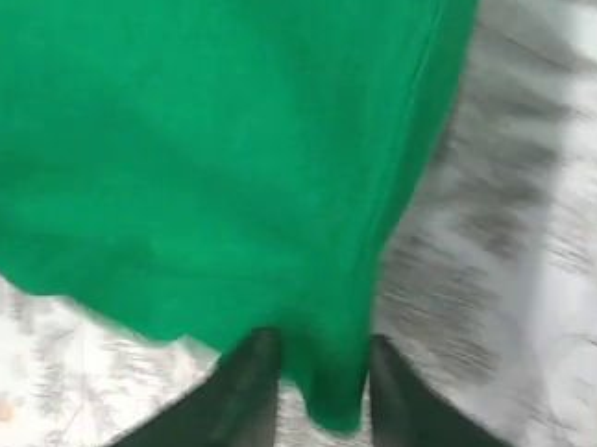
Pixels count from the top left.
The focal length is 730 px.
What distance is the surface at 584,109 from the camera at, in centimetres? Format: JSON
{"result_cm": 20.6}
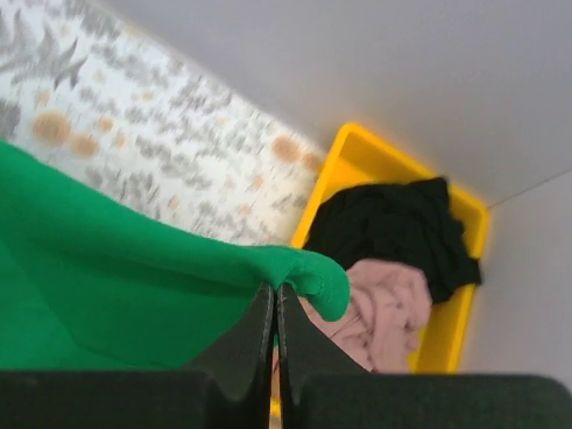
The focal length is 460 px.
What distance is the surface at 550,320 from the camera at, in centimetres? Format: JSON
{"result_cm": 46.6}
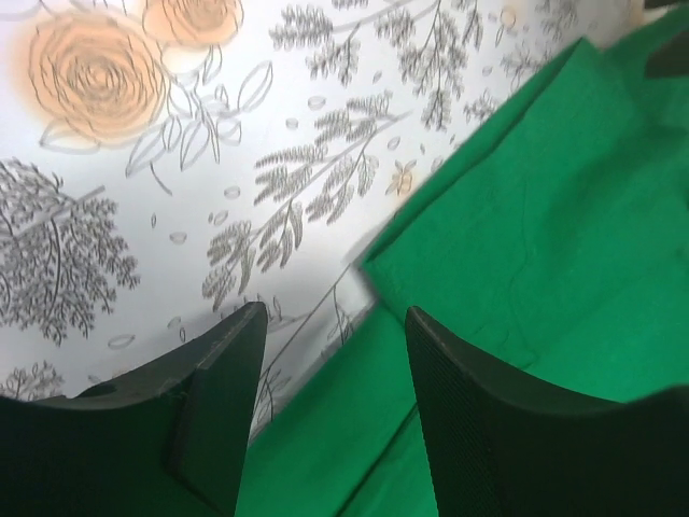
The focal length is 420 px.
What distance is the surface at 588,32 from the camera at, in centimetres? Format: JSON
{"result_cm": 21.6}
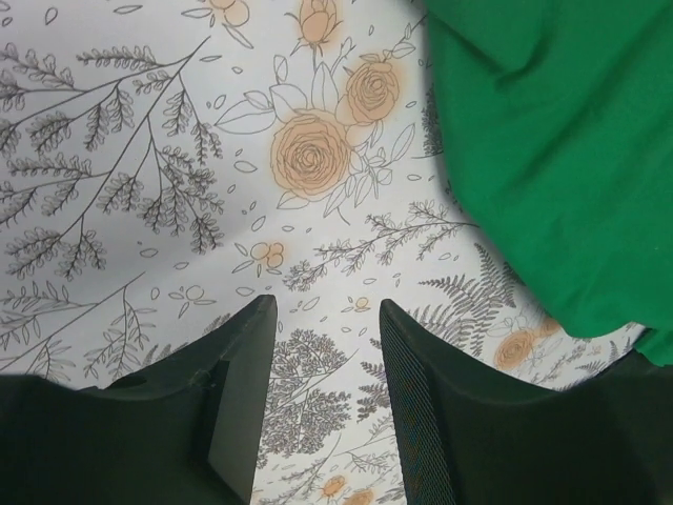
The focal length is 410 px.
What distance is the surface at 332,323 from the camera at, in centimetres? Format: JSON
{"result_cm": 23.8}
